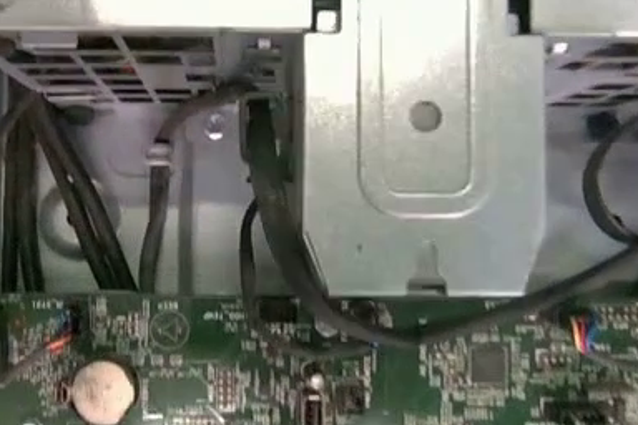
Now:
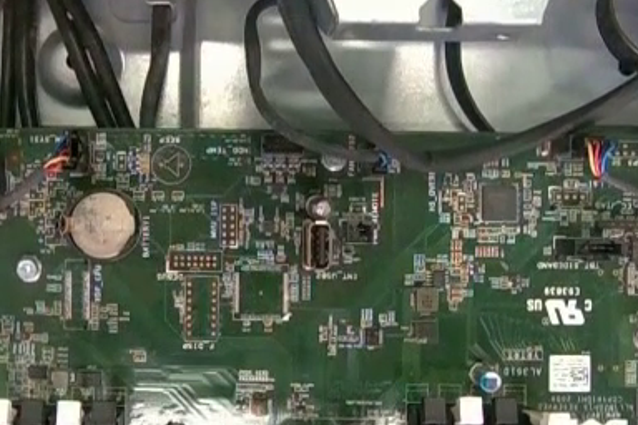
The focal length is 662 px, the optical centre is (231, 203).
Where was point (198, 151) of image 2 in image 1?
[196, 317]
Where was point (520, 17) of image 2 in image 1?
[504, 287]
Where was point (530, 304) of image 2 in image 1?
out of view
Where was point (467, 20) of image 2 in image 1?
[452, 293]
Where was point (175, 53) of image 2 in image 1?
[173, 206]
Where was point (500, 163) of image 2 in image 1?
[489, 329]
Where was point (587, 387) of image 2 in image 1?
out of view
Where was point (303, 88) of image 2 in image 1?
hidden
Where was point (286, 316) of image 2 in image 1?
out of view
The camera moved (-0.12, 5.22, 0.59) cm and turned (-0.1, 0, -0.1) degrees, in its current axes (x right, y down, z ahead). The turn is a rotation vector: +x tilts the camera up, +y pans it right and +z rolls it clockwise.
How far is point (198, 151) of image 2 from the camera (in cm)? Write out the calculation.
Same point in image 1: (196, 317)
Lens distortion: small
With the camera's turn undone = (196, 317) rotated by (0.1, 0, 0.1) degrees = (196, 316)
Shift in y = 316 - 151 = 165 px
Pixels from centre = 316 - 203 = 113 px
Depth = (focal length * move down - pixels from centre * move ahead) / shift = (662 * 5.22 - 113 * 0.59) / 165 = (3455.64 - 66.67) / 165 = 3388.97 / 165 = 20.5 cm
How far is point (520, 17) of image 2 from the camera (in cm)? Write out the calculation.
Same point in image 1: (504, 287)
Lens distortion: small
With the camera's turn undone = (504, 287) rotated by (0.1, 0, 0.1) degrees = (504, 286)
Shift in y = 286 - 17 = 269 px
Pixels from centre = 286 - 203 = 83 px
Depth = (focal length * move down - pixels from centre * move ahead) / shift = (662 * 5.22 - 83 * 0.59) / 269 = (3455.64 - 48.97) / 269 = 3406.67 / 269 = 12.7 cm
